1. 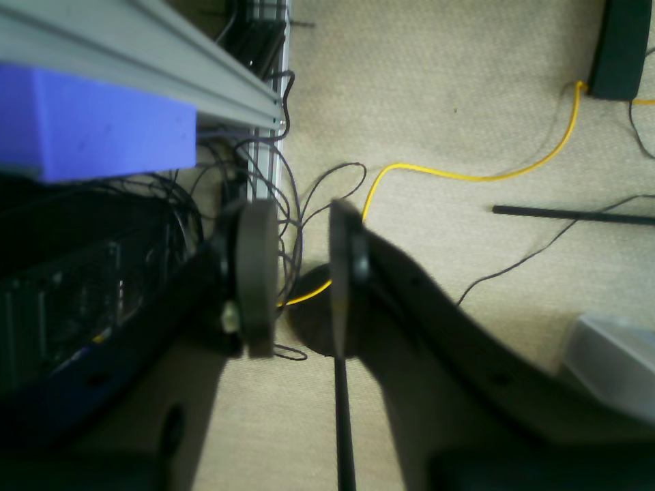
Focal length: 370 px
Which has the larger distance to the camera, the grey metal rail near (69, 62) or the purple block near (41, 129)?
the grey metal rail
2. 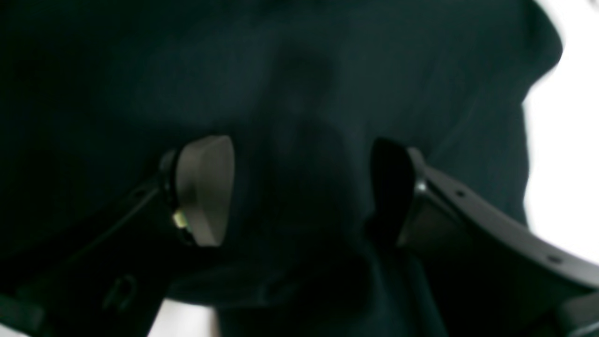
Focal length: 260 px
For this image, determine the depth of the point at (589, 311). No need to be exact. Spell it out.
four centimetres
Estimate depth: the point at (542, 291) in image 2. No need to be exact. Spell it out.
five centimetres
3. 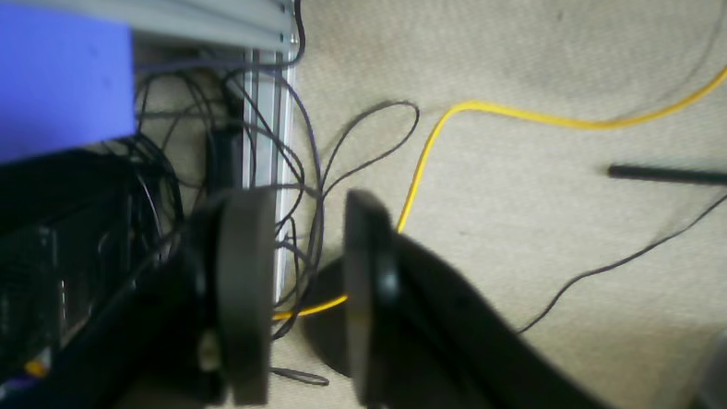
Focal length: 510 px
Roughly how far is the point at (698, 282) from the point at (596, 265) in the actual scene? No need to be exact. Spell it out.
fifteen centimetres
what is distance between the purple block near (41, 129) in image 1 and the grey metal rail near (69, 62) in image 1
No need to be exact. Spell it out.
four centimetres
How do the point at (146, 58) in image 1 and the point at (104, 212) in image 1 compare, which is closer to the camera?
the point at (146, 58) in image 1
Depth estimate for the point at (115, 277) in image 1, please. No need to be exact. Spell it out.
fifty-six centimetres
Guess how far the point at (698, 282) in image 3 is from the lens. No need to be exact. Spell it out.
eighty-one centimetres
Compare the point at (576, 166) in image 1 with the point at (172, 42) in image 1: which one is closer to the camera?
the point at (172, 42) in image 1
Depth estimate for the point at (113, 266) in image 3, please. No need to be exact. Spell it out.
sixty-five centimetres
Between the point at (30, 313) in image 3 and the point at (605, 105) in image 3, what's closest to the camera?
the point at (30, 313) in image 3
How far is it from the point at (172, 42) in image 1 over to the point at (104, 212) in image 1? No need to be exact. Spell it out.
forty-nine centimetres
